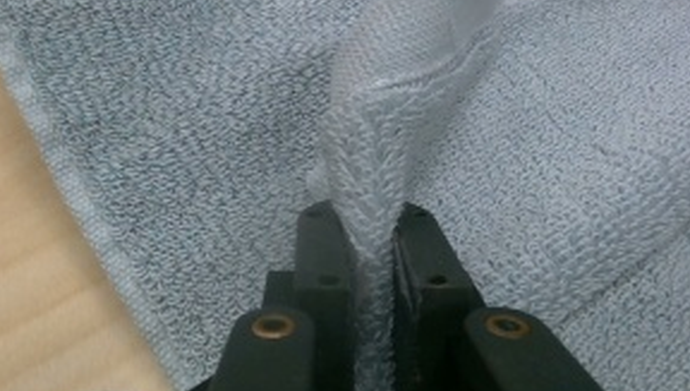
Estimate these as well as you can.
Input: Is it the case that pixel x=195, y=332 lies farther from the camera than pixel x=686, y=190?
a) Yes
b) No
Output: b
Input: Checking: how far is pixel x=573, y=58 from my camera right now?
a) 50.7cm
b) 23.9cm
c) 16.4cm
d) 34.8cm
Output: c
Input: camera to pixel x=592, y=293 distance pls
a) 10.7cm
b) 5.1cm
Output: a
